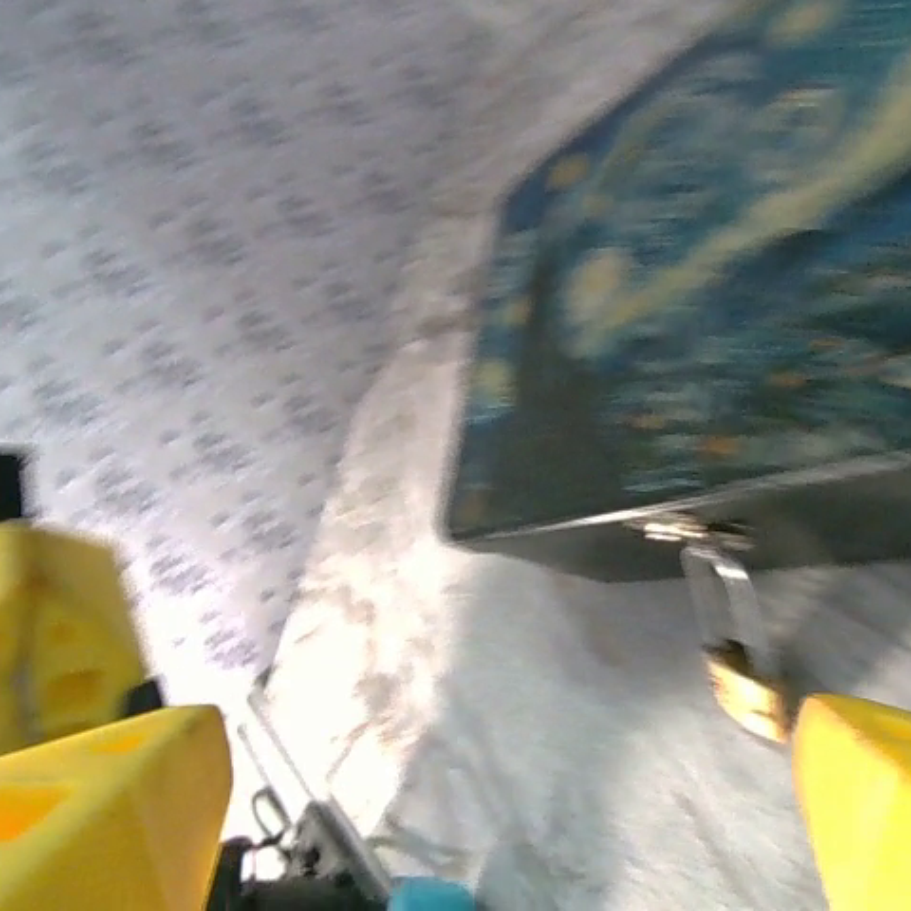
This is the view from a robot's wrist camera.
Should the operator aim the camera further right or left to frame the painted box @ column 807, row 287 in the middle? right
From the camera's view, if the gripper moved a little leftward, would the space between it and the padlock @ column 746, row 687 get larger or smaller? larger
